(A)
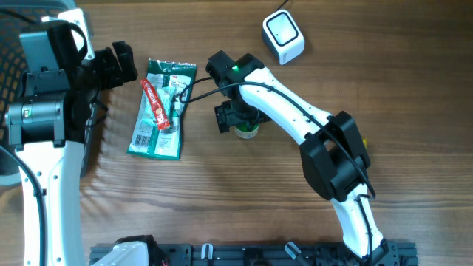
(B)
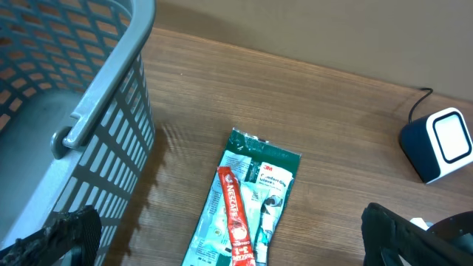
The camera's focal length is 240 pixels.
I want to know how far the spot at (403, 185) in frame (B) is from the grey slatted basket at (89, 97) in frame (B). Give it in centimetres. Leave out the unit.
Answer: 53.5
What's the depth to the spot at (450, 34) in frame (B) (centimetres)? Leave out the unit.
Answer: 42.8
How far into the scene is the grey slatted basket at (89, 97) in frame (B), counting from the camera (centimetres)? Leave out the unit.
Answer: 15.8
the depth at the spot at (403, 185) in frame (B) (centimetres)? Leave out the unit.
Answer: 46.2
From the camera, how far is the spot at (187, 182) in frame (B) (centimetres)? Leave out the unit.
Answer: 42.0
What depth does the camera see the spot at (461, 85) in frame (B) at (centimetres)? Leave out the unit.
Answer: 52.6
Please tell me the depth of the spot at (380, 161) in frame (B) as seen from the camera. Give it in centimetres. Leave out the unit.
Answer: 47.6
